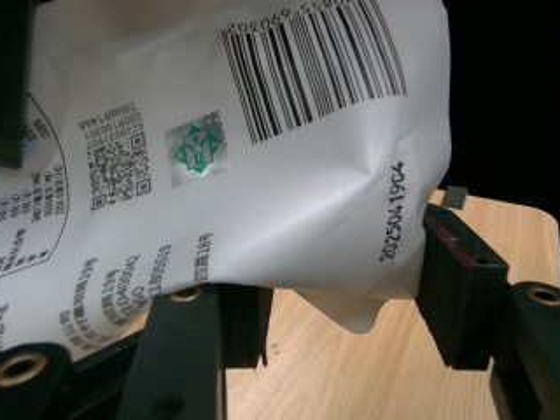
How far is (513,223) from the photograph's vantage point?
1.106ft

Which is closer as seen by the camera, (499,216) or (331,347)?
(331,347)

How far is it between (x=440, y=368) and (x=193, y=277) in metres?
0.205

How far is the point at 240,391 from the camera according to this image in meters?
0.218

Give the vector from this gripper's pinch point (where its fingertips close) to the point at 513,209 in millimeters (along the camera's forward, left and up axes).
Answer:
(244, -212, 8)

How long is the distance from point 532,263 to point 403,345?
0.143 meters

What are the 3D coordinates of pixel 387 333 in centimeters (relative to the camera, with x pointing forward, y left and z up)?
(24.4, -7.1, -8.1)

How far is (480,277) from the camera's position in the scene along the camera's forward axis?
6.5 cm

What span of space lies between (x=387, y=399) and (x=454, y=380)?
0.042m

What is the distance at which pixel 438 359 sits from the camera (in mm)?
224

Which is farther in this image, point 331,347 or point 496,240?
point 496,240

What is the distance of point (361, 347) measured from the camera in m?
0.237

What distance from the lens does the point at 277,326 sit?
256 millimetres

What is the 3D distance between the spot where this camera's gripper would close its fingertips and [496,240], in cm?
26.8

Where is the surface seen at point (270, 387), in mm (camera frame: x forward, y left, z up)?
(218, 5, -102)

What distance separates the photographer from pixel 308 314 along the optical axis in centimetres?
26.4

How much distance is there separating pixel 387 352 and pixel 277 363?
6.9cm

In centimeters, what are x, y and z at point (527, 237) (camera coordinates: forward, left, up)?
(31.8, -21.7, -2.4)

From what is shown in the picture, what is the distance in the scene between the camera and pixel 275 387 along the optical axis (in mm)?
218

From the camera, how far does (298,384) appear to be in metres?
0.219
